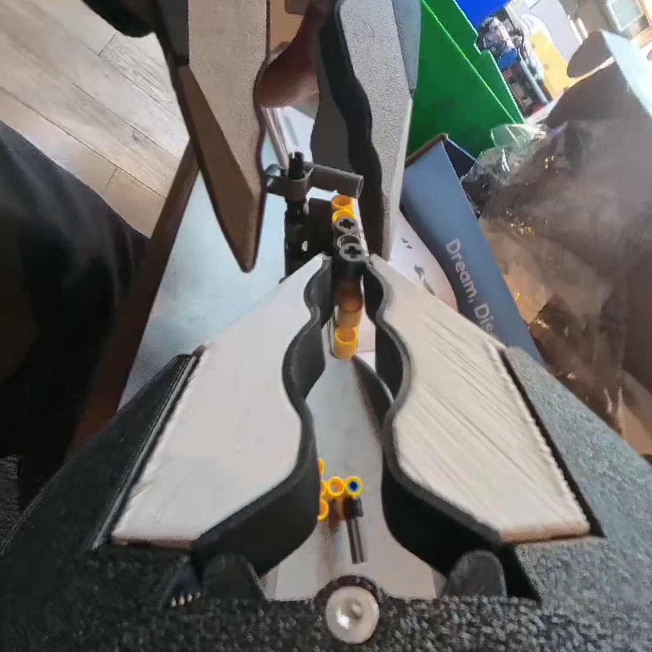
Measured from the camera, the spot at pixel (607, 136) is 35 centimetres away.
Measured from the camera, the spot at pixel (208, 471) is 7 centimetres away.
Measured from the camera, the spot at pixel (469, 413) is 8 centimetres away.
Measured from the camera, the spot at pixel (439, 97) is 41 centimetres away.
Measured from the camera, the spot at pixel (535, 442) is 8 centimetres away.
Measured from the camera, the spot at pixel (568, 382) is 36 centimetres away.
